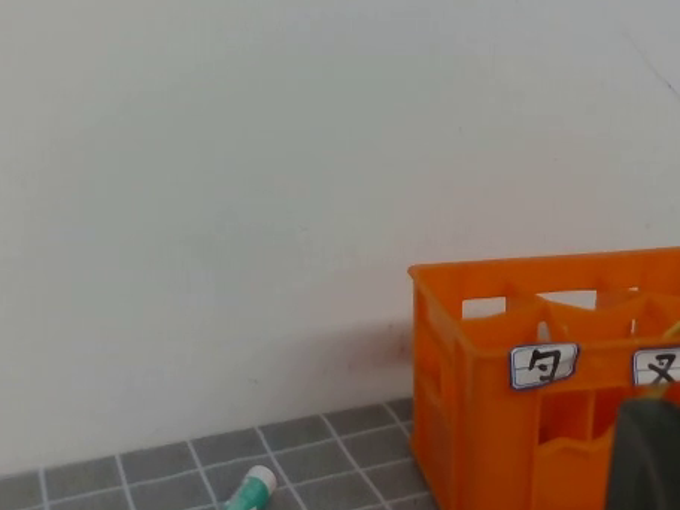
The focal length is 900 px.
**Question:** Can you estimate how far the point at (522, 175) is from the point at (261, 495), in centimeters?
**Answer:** 30.7

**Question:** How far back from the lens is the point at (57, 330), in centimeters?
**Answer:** 61.2

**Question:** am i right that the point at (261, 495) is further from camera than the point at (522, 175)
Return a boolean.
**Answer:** False

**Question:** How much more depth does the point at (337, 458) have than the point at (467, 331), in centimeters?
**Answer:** 9.0

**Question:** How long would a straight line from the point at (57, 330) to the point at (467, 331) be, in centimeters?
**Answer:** 27.7

